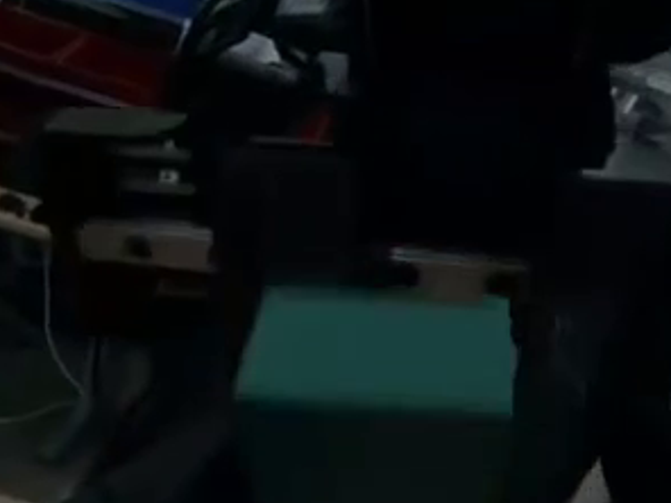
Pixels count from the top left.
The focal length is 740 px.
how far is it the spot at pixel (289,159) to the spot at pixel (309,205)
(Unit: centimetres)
1.0 centimetres.

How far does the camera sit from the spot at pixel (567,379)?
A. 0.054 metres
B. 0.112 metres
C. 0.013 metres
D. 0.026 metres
B. 0.112 metres

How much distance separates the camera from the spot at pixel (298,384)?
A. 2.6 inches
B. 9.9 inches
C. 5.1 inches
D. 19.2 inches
A. 2.6 inches

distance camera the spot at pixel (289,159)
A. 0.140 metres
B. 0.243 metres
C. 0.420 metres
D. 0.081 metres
A. 0.140 metres

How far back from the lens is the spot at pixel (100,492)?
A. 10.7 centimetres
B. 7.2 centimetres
B. 7.2 centimetres

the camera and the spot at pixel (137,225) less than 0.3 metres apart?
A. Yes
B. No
A. Yes

